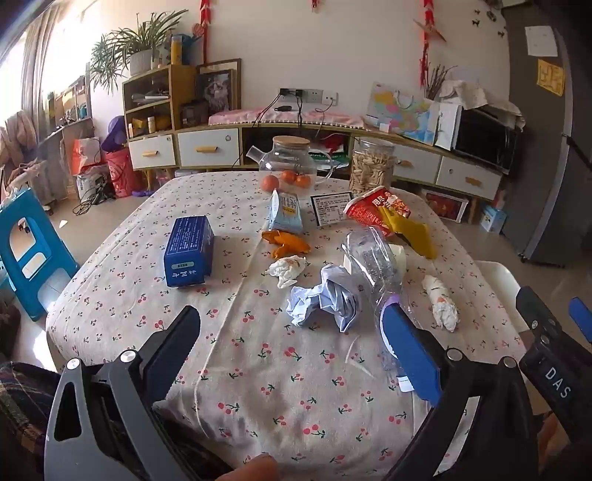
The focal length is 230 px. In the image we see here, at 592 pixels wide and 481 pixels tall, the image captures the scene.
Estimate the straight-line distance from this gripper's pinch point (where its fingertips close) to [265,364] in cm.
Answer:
11.5

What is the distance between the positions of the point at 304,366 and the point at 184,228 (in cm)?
26.1

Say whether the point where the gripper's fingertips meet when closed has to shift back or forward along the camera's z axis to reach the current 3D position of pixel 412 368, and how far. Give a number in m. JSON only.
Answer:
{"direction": "back", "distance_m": 0.057}

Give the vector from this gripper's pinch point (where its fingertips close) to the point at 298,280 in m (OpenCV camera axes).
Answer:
(0.009, 0.014, 0.178)

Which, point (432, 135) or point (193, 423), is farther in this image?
point (432, 135)

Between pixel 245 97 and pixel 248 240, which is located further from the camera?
pixel 245 97

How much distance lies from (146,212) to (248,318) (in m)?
0.40

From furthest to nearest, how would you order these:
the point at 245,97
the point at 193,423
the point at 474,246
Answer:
the point at 245,97
the point at 474,246
the point at 193,423

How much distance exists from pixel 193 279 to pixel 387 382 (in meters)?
0.26

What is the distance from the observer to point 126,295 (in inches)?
10.17

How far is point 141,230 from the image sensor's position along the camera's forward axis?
1.296ft

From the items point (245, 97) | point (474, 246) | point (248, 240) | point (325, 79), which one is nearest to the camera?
point (248, 240)

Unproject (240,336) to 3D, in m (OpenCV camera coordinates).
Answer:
(-0.054, 0.099, 0.226)

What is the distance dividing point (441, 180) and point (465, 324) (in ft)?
3.45

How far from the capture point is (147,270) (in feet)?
1.00

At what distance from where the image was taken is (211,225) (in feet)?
1.35

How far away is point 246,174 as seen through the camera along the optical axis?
2.050ft

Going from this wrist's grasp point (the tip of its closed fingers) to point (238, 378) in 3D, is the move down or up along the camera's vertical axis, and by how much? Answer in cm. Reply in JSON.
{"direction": "down", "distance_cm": 9.3}

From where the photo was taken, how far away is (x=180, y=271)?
0.27 meters

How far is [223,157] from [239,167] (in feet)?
0.34

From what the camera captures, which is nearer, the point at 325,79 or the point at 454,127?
the point at 454,127

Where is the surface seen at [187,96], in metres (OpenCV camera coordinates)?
(-0.611, -0.869, 1.022)

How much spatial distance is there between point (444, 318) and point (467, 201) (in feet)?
4.04

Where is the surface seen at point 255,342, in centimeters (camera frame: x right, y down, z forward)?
(-3.9, 10.3, 22.4)

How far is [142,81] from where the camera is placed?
90.8 cm

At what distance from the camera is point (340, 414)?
0.16 meters

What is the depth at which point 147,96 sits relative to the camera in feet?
2.92
